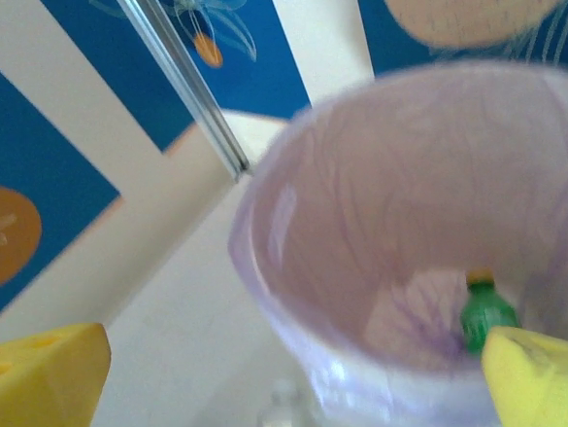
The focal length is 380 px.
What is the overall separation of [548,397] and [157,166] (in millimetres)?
747

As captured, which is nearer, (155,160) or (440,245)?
(440,245)

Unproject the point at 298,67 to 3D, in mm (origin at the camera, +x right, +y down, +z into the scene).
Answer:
(21, -208, 539)

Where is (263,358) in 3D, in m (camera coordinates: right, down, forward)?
(-0.028, 0.203, 0.538)

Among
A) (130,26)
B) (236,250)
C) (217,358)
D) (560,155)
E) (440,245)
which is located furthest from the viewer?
(130,26)

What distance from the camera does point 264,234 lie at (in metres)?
0.300

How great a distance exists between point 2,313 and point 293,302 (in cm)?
59.6

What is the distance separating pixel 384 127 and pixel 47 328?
0.654 meters

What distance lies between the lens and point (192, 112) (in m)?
0.766

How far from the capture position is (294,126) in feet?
1.103

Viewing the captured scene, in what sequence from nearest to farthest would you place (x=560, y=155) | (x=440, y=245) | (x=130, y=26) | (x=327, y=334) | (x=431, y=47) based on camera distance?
(x=327, y=334) → (x=560, y=155) → (x=431, y=47) → (x=440, y=245) → (x=130, y=26)

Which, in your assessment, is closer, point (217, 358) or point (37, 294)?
point (217, 358)

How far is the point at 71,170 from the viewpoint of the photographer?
628 millimetres

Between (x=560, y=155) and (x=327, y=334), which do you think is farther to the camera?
(x=560, y=155)

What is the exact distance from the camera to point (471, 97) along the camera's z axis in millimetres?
326

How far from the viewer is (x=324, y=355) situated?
0.650 feet

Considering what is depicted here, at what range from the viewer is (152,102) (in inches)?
27.55

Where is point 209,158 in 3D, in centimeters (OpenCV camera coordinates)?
(-16.3, -12.1, 83.4)

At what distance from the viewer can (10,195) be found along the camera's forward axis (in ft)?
1.874

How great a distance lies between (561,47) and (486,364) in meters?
0.350

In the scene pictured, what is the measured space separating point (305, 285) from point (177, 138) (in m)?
0.512

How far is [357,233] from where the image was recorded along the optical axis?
43.7cm

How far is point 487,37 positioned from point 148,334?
627 millimetres
